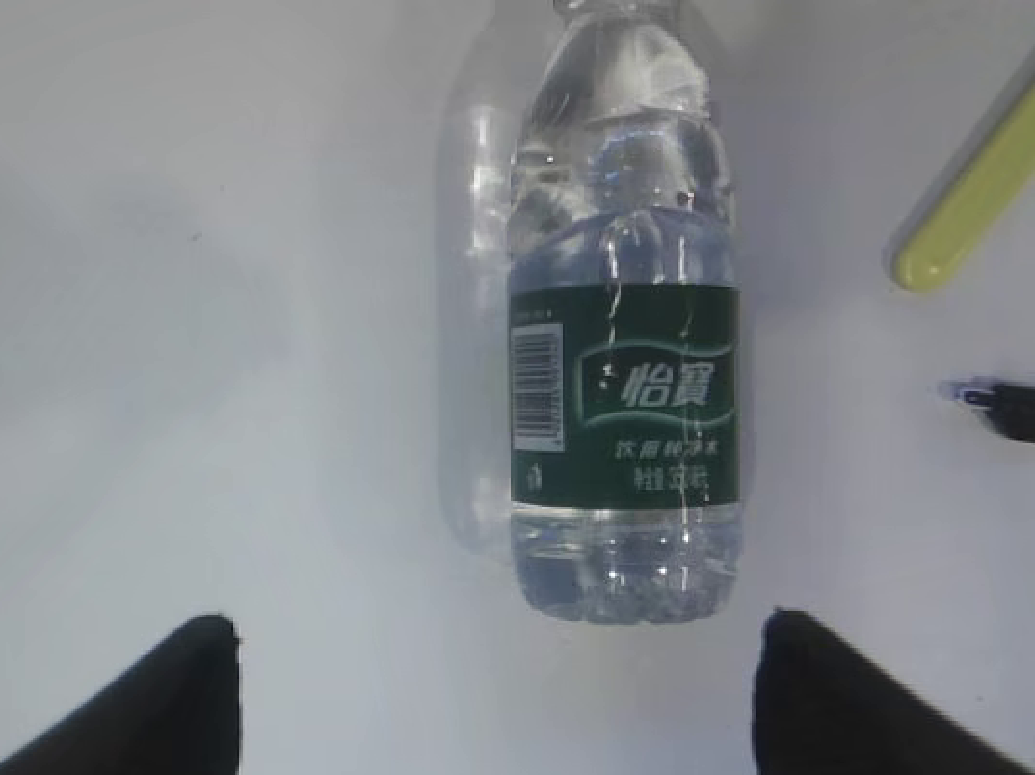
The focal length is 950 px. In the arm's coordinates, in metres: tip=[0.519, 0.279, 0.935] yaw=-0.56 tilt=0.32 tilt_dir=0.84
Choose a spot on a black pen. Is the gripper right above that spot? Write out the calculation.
Black pen: at (1030, 415)
Spot straight below the gripper: (461, 508)
Gap right in the picture ≈ 0.168 m
Gap up in the picture ≈ 0.029 m
Picture right, in the arm's axes = (cos(yaw), sin(yaw)) = (cos(-0.56), sin(-0.56)) = (0.847, -0.531)
Picture up, in the arm's axes = (-sin(yaw), cos(yaw)) = (0.531, 0.847)
Move = gap right · picture right + gap up · picture up = 0.168 · (0.847, -0.531) + 0.029 · (0.531, 0.847) = (0.158, -0.065) m
New position = tip + move = (0.519, 0.279) + (0.158, -0.065) = (0.677, 0.214) m
Distance to move = √(0.158² + (-0.065)²) = 0.171 m
Lined up (within 0.02 m)? 0.171 ≥ 0.02, so no
